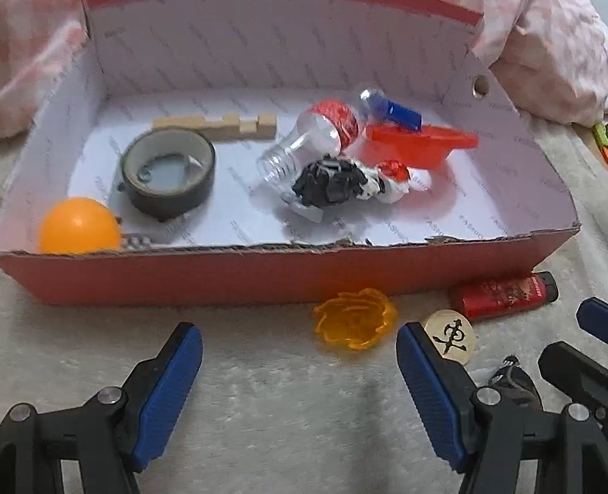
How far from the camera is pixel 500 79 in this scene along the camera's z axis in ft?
0.897

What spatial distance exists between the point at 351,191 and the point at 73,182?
0.158m

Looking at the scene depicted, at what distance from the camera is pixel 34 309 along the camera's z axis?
0.417 feet

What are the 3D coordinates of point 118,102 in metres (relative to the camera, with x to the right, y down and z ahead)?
(-0.135, -0.105, 0.203)

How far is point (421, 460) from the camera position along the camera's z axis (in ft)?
0.397

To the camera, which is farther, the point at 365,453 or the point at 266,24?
the point at 266,24

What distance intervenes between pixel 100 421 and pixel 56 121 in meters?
0.157

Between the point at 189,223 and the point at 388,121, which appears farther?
the point at 388,121

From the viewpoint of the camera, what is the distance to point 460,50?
0.680 feet

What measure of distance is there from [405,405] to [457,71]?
0.794ft

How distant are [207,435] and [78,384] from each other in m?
0.061

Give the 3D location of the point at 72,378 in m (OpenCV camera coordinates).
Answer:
(-0.102, 0.059, 0.116)

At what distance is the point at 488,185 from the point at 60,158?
0.271m

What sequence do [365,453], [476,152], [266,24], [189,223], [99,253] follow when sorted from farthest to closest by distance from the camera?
[476,152] > [266,24] > [189,223] > [365,453] > [99,253]

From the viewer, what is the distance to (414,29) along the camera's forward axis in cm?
19.4

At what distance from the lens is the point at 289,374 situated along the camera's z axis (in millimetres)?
135

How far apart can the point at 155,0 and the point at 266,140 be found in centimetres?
11.8

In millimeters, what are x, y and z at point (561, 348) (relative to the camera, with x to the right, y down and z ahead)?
(104, 42, 104)

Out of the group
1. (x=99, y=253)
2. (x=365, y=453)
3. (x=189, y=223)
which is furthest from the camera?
(x=189, y=223)

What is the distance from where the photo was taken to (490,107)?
0.201m

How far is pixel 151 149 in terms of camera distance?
0.529 ft

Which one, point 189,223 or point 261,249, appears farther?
point 189,223

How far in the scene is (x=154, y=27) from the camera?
0.555 ft
